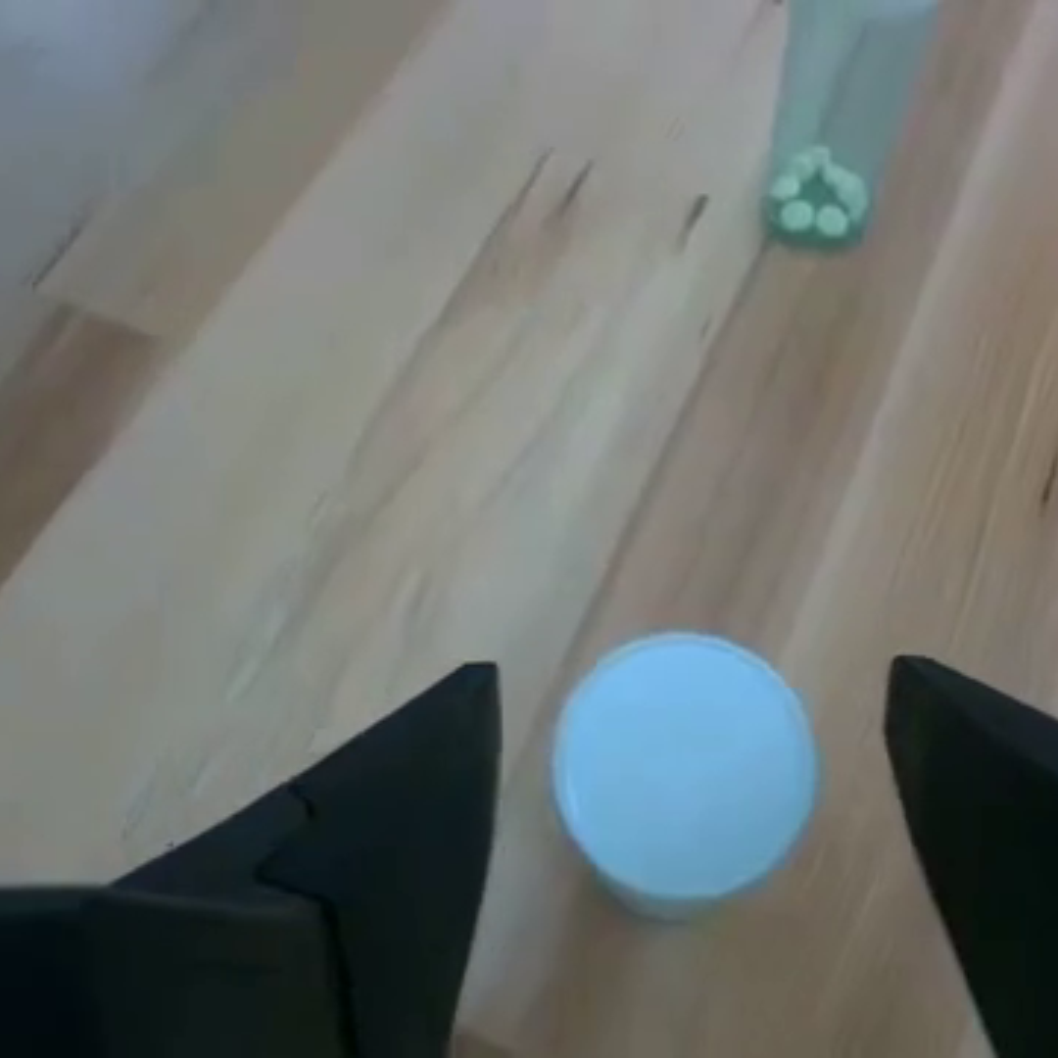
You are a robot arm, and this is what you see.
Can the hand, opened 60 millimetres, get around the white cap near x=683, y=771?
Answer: Yes.
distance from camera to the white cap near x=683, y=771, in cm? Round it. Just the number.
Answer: 9
